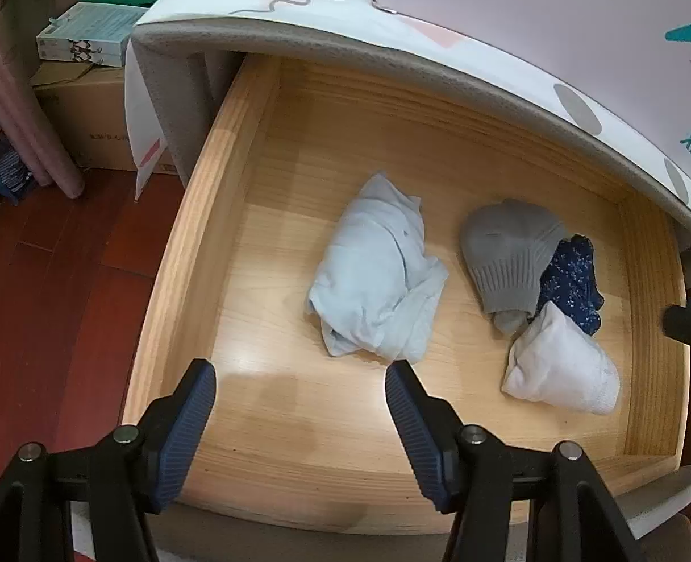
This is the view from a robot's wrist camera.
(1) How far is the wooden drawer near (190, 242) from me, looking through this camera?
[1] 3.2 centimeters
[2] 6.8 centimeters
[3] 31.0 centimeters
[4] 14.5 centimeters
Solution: [4] 14.5 centimeters
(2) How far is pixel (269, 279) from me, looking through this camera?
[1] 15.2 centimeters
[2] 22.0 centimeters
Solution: [2] 22.0 centimeters
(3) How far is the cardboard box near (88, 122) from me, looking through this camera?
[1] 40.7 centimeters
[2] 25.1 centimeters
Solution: [1] 40.7 centimeters
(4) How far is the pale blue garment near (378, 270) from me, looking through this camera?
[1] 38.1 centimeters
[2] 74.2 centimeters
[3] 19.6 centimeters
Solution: [3] 19.6 centimeters
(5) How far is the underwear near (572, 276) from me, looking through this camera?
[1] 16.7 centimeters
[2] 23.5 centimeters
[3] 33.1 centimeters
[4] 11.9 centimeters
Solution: [2] 23.5 centimeters
